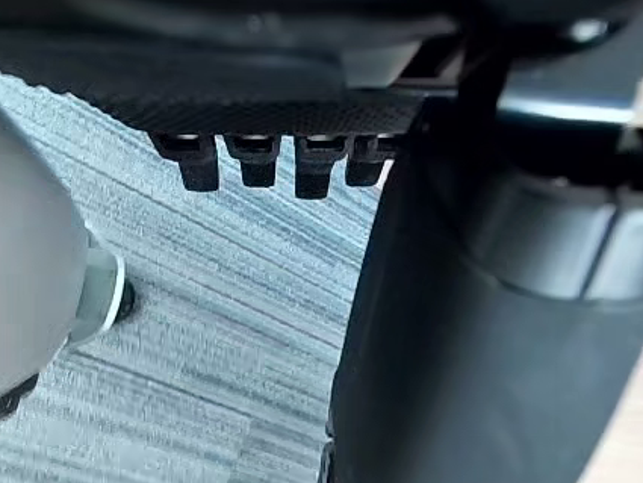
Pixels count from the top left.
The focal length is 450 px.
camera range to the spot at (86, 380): 43 cm.
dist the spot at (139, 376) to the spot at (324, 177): 39 cm.
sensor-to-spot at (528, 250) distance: 4 cm.
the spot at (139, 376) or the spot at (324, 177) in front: The spot at (324, 177).
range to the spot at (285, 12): 5 cm.
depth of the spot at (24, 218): 11 cm.
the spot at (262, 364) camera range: 53 cm.
